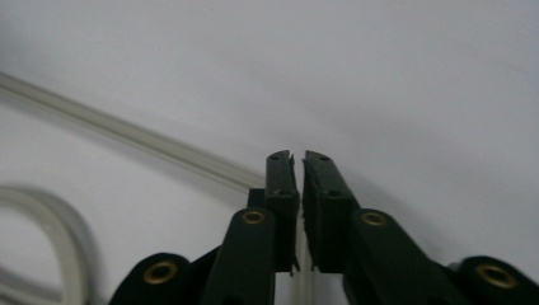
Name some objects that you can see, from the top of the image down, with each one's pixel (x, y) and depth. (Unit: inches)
white cable: [239, 178], 6.2 in
white cable: [74, 275], 5.6 in

